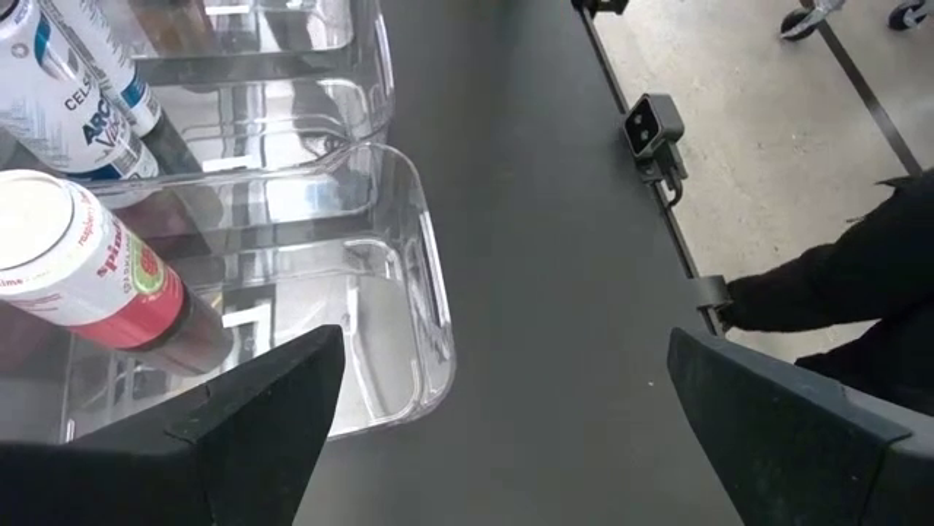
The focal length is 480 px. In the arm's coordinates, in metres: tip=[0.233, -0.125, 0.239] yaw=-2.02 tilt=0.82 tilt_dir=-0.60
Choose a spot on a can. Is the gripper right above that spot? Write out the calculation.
Can: pixel (85, 278)
Going straight down, the gripper lands at: (431, 451)
Error right in the picture ≈ -0.185 m
Error up in the picture ≈ 0.068 m
Picture right, in the arm's axes = (cos(yaw), sin(yaw)) = (cos(-2.02), sin(-2.02)) = (-0.434, -0.901)
Picture up, in the arm's axes = (-sin(yaw), cos(yaw)) = (0.901, -0.434)
Move = error right × picture right + error up × picture up = -0.185 × (-0.434, -0.901) + 0.068 × (0.901, -0.434) = (0.142, 0.137) m
Goal = tip + move = (0.233, -0.125) + (0.142, 0.137) = (0.375, 0.012) m
Distance to move = √(0.142² + 0.137²) = 0.197 m
Lined up (within 0.02 m)? 0.197 ≥ 0.02, so no
